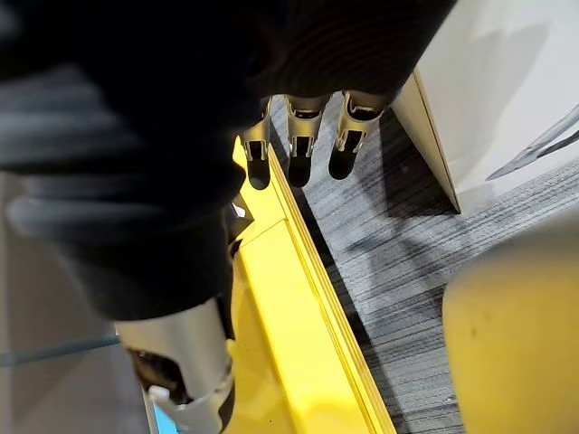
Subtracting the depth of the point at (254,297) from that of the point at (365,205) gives 0.093 m.
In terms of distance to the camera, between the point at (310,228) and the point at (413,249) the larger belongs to the point at (310,228).
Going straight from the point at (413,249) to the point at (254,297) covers 0.325 m.
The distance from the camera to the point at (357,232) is 0.602 m.
